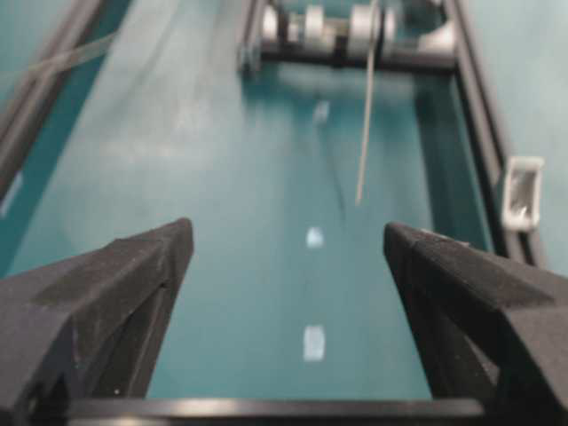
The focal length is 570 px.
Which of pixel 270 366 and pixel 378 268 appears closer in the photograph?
pixel 270 366

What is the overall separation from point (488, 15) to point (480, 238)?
10.98 inches

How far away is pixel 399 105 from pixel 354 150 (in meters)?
0.066

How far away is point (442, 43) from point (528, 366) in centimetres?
39.9

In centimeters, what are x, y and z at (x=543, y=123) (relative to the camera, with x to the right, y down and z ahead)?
(20.4, -6.5, 42.7)

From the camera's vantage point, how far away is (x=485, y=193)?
34.0 centimetres

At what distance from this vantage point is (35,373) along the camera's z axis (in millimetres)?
88

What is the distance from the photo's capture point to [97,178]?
1.221ft

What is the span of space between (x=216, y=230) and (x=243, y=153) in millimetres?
70

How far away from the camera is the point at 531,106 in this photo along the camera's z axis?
44.0cm

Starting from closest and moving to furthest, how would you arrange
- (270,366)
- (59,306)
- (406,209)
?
1. (59,306)
2. (270,366)
3. (406,209)

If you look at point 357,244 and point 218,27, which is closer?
point 357,244

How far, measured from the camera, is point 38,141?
391 mm

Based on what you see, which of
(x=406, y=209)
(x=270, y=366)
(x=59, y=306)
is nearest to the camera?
(x=59, y=306)

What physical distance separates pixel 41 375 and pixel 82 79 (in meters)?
0.391

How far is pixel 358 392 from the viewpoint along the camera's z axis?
0.281 metres

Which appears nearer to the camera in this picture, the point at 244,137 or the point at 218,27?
the point at 244,137

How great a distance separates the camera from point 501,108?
43.7cm

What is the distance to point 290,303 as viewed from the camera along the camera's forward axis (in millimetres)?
315

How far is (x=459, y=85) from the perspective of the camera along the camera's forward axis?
421 millimetres

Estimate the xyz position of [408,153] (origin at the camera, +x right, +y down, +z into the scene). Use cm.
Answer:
(9.4, -3.9, 39.9)

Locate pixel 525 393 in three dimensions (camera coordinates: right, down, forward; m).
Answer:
(0.041, 0.030, 0.091)

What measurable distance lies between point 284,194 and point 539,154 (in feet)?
0.620
